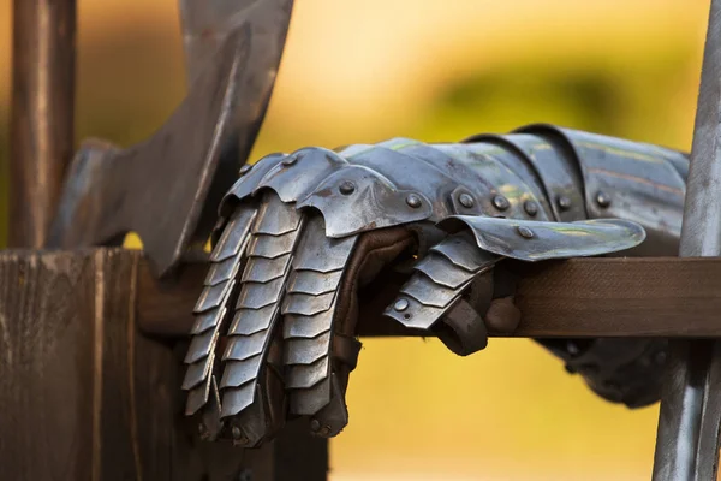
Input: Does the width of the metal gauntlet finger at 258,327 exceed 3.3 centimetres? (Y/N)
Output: N.
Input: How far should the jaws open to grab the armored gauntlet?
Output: Approximately 9.8 centimetres.
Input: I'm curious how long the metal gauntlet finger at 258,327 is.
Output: Approximately 11.2 centimetres.
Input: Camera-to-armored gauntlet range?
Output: Approximately 94.6 centimetres.
